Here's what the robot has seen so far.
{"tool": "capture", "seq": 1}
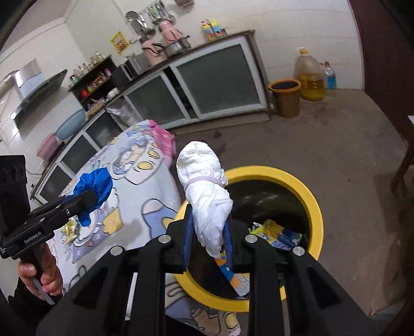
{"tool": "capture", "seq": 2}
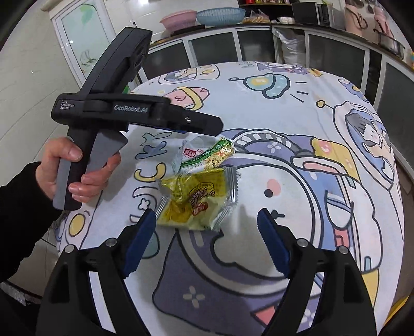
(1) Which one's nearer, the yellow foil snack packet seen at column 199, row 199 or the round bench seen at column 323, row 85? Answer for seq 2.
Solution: the yellow foil snack packet
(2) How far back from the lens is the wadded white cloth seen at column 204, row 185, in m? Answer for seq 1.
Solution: around 0.120 metres
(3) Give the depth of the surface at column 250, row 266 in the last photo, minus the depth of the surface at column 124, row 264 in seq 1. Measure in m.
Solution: 0.057 metres
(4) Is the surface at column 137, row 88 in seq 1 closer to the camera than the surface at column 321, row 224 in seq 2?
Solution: no
